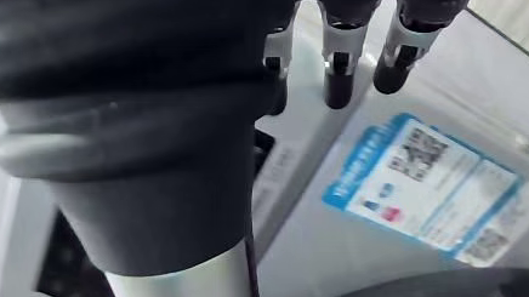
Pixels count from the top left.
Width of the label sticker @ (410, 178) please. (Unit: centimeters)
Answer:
Roughly 5.7 cm.
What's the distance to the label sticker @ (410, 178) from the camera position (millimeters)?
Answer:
Roughly 191 mm.
